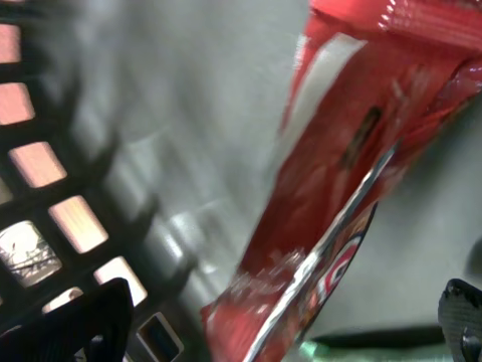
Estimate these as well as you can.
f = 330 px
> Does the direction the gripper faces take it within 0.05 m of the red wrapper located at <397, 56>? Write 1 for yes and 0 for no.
0
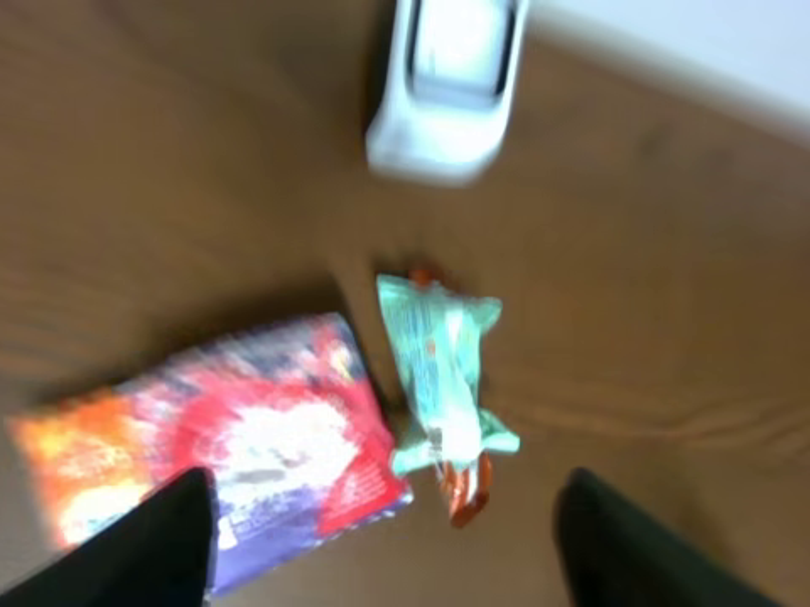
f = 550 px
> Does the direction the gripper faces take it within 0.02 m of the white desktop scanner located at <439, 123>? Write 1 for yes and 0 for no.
0
